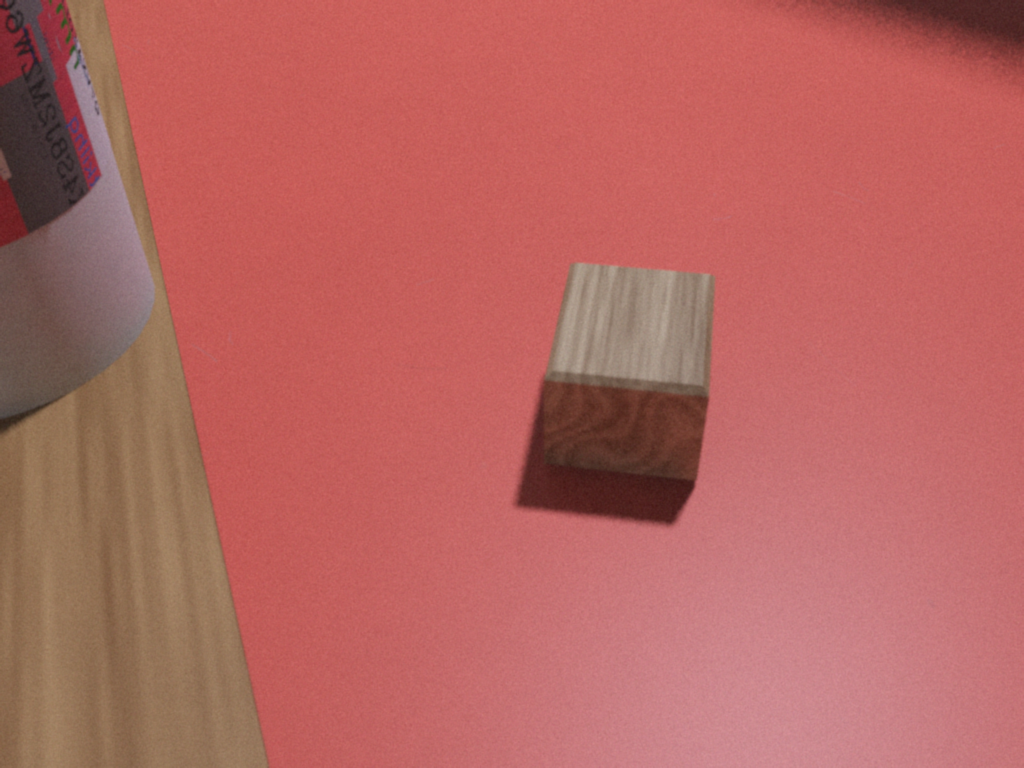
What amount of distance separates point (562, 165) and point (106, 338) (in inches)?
5.30

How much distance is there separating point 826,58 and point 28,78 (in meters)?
0.252

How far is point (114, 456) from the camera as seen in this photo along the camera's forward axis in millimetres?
219

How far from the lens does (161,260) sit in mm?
269

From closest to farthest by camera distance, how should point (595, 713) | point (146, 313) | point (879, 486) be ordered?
1. point (595, 713)
2. point (879, 486)
3. point (146, 313)

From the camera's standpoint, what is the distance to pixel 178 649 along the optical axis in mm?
184

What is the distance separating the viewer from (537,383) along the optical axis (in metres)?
0.232

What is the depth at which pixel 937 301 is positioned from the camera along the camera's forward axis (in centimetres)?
25.1

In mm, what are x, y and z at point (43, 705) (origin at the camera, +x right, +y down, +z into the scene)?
(-79, 54, 176)

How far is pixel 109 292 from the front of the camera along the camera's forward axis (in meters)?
0.234

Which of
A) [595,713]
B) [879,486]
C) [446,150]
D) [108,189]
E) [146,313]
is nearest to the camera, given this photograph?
[595,713]

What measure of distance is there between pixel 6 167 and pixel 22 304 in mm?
30

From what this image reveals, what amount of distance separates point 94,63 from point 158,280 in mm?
135

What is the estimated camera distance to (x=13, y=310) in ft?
0.703

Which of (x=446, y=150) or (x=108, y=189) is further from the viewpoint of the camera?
(x=446, y=150)

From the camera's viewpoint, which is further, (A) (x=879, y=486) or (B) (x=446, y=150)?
(B) (x=446, y=150)

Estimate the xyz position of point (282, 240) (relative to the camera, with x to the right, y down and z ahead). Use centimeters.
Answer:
(-6.0, -3.8, 27.5)

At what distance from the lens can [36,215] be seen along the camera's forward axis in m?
0.209

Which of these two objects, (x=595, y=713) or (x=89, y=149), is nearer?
(x=595, y=713)

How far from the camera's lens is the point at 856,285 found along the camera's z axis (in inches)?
10.08

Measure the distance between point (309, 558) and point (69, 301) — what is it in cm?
8.0

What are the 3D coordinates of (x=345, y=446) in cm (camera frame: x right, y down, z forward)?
(-3.5, 1.3, 21.9)

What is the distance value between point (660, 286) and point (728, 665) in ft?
0.255
